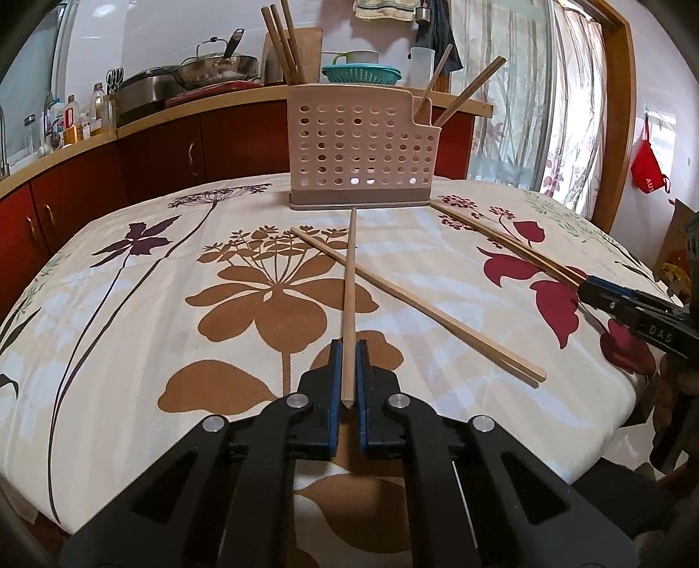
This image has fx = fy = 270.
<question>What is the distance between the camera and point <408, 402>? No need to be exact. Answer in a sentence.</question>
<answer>From the viewpoint of this photo, point <408, 402> is 3in away.</answer>
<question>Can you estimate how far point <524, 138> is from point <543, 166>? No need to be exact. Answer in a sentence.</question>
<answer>Measured in 3D, the distance from point <543, 166> to point <524, 138> is 8in.</answer>
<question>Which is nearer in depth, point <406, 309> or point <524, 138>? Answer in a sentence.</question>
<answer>Measured from the camera, the closer of point <406, 309> and point <524, 138> is point <406, 309>.</answer>
